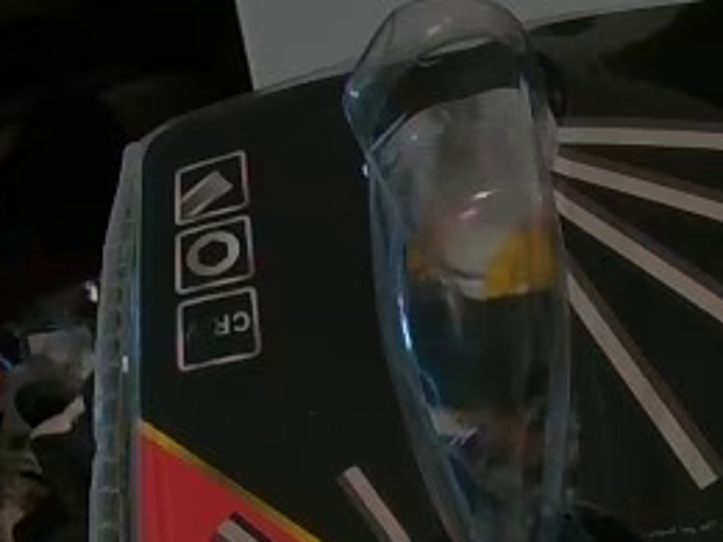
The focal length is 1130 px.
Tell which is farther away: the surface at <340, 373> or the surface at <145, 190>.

surface at <145, 190>

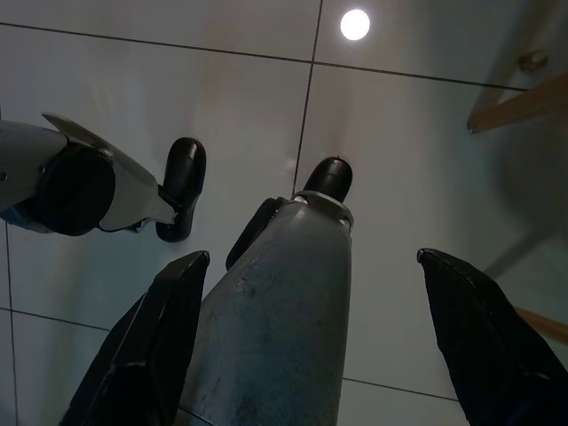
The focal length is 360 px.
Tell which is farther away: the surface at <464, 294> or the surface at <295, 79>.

surface at <295, 79>

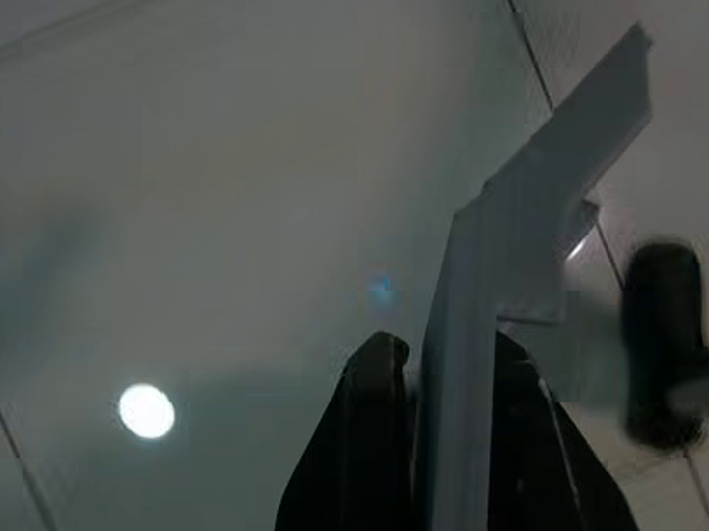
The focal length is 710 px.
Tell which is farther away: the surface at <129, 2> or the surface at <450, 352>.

surface at <129, 2>

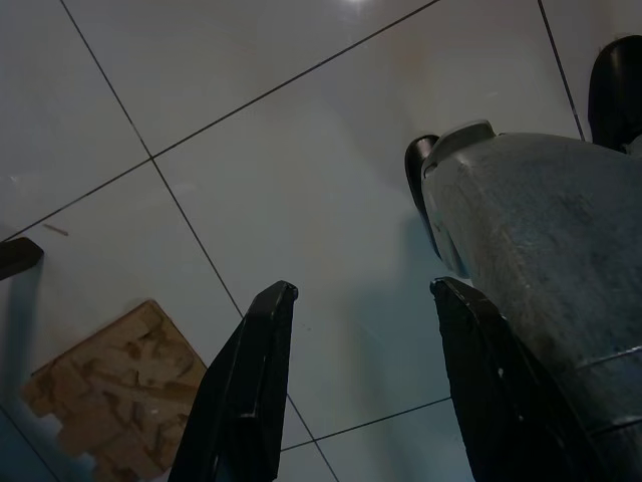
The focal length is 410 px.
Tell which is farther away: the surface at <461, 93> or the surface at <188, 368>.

surface at <188, 368>

